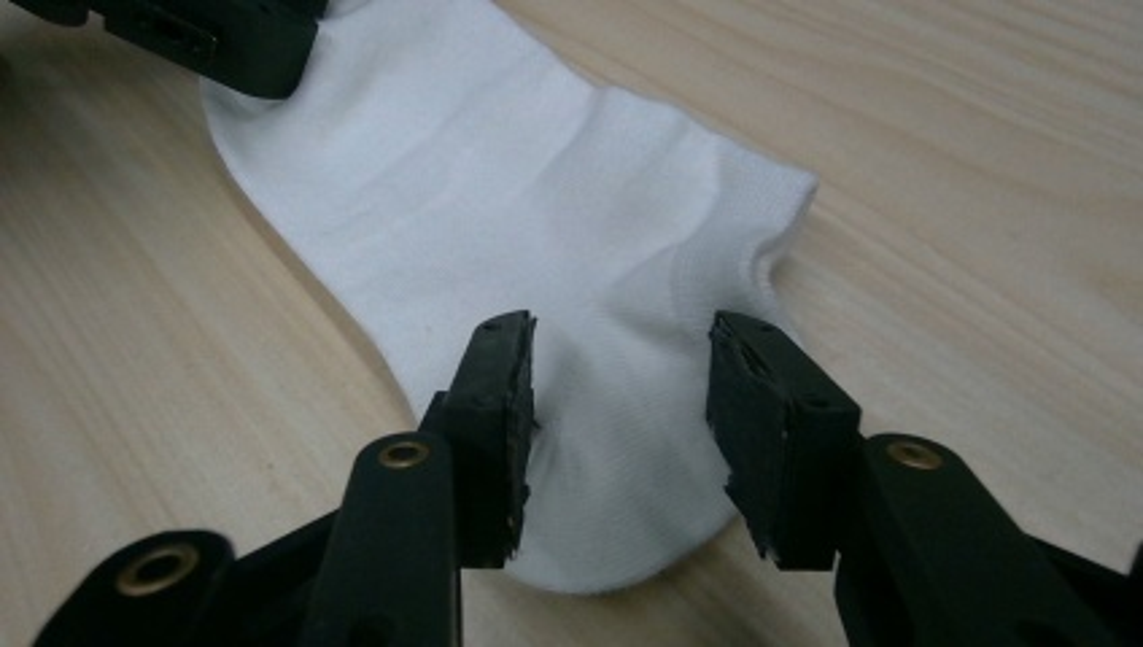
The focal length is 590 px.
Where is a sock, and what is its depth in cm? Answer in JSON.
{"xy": [478, 187], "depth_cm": 13.2}
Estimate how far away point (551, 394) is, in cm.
9.9
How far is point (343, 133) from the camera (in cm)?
14.9
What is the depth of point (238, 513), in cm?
11.9
